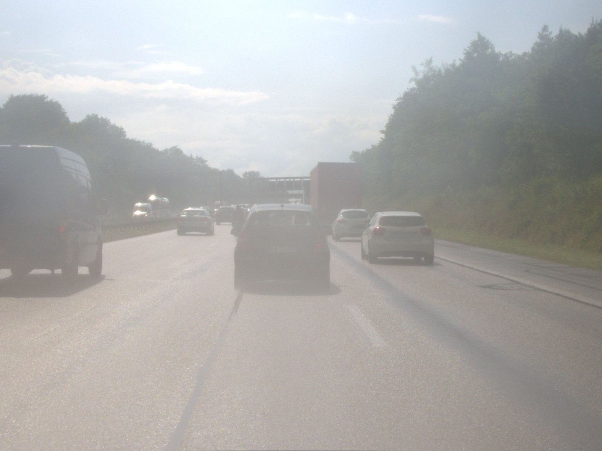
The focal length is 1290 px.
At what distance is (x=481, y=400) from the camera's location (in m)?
10.1

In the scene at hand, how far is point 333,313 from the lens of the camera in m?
18.1

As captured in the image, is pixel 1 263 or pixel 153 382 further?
pixel 1 263

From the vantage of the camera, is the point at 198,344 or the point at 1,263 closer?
the point at 198,344

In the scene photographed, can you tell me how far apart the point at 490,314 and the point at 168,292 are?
6.26 metres

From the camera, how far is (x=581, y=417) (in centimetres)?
926

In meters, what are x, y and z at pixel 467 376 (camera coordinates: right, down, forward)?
(1.46, 1.32, 11.35)

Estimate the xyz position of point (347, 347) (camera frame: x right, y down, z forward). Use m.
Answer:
(0.50, 1.30, 13.91)

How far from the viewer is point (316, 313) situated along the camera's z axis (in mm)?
18258

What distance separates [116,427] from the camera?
8698mm

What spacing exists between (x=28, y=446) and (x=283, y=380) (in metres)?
3.38

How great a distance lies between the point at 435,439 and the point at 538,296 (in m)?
13.6

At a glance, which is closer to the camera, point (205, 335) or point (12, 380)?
point (12, 380)

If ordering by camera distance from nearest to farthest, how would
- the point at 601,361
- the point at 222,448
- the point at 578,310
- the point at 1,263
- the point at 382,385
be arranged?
the point at 222,448
the point at 382,385
the point at 601,361
the point at 578,310
the point at 1,263

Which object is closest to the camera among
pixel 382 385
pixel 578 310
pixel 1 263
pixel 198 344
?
pixel 382 385

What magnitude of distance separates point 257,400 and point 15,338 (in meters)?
5.23

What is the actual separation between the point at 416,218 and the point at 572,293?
11.9 meters

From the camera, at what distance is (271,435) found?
8.43 metres

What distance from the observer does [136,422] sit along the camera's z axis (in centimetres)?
889

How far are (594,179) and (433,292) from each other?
40717mm

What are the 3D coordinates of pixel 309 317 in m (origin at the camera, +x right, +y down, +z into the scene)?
(0.11, 1.24, 17.47)

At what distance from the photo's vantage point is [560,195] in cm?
5929

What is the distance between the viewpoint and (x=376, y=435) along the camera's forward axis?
8.53 meters
